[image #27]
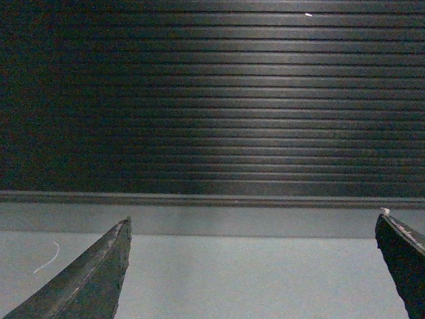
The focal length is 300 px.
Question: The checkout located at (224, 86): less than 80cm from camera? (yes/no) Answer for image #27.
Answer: Yes.

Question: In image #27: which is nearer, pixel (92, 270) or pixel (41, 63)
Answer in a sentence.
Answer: Pixel (92, 270) is in front.

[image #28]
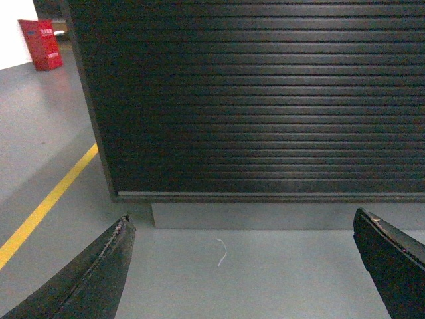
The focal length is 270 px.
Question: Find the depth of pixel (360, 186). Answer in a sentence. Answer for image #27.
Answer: The camera is 68.8cm from pixel (360, 186).

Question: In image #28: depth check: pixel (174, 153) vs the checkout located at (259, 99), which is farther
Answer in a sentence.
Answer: I think pixel (174, 153).

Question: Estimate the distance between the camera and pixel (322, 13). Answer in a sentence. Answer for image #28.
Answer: I'd estimate 52.6cm.

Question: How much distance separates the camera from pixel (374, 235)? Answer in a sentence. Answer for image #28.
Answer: It's roughly 8.6cm from the lens.

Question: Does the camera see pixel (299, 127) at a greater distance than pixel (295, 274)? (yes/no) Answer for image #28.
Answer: No.

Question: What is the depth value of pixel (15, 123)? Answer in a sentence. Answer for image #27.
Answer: It's roughly 65.3cm from the lens.

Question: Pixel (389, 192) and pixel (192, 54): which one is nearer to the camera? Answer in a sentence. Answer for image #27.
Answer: That's pixel (192, 54).

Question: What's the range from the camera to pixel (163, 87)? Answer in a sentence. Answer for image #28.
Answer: That's 57.3cm.

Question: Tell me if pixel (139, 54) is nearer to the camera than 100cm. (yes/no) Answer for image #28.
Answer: Yes.

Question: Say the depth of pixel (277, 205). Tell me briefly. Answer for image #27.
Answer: Roughly 71.8cm.

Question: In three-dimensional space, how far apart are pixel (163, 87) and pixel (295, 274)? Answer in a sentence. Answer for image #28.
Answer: That's roughly 60.3cm.

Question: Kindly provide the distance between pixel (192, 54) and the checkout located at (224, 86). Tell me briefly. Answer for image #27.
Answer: About 8.6cm.

